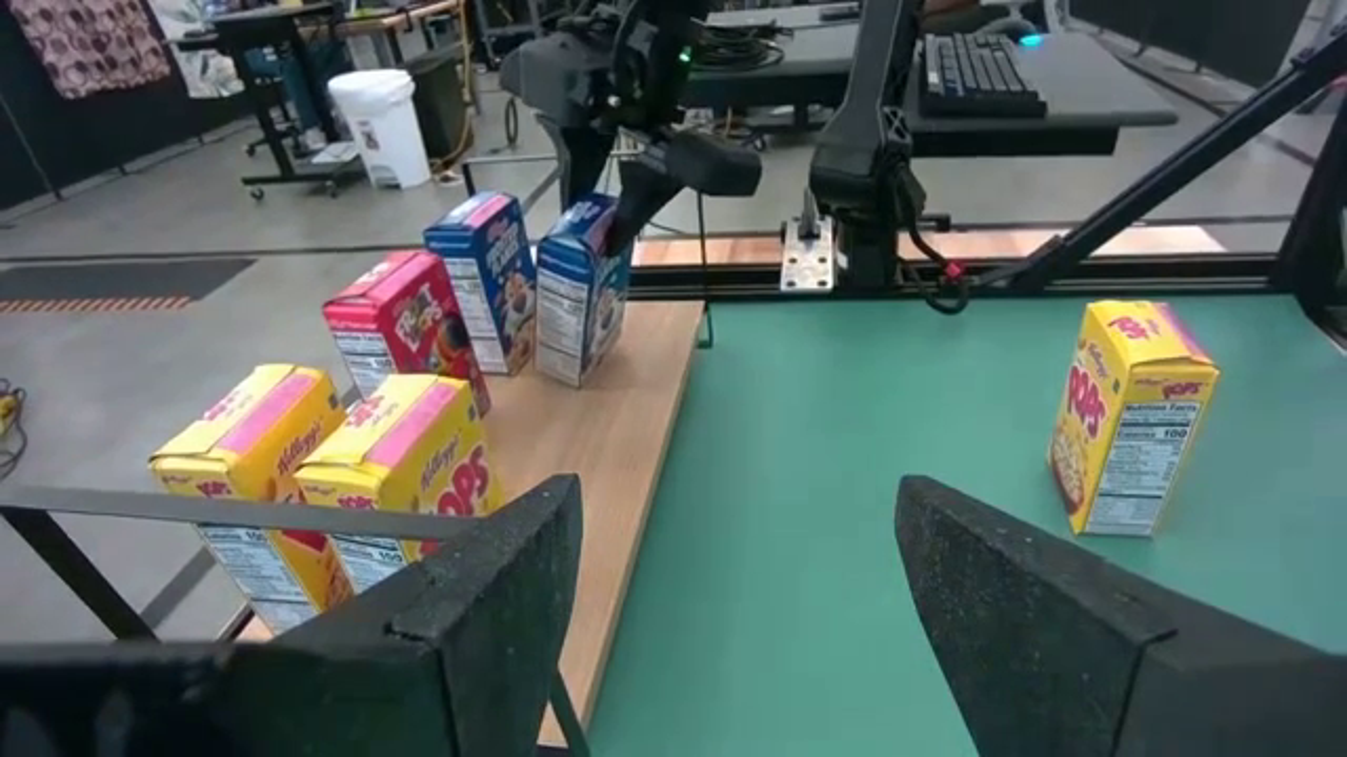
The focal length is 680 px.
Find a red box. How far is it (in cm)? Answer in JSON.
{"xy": [394, 322], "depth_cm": 39.9}
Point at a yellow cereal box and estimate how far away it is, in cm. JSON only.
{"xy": [1143, 375], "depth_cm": 34.3}
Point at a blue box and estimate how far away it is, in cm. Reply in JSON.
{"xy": [474, 238], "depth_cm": 47.5}
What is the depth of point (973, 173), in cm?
307.2
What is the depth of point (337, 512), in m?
0.23
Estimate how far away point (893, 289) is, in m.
0.65
